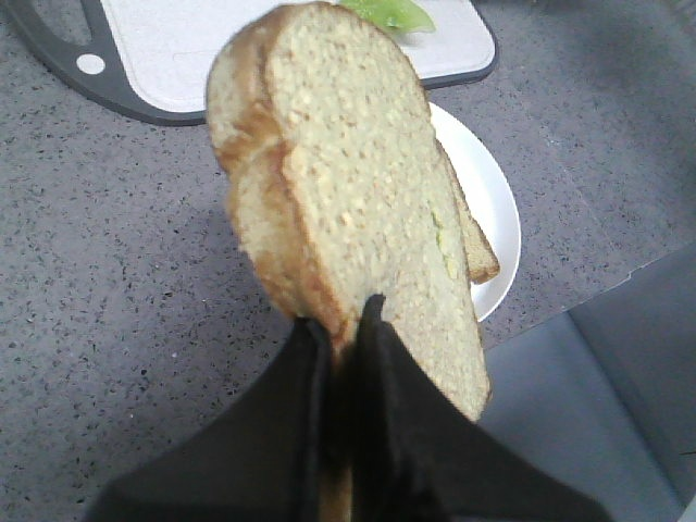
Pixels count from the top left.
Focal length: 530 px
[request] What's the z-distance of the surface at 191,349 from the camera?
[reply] 27.9 cm.
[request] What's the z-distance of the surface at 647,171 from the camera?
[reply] 46.6 cm.
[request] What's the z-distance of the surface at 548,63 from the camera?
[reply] 48.8 cm.
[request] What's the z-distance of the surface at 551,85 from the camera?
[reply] 47.6 cm.
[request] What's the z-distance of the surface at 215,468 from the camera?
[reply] 6.2 cm.
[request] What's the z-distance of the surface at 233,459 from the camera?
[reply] 6.5 cm.
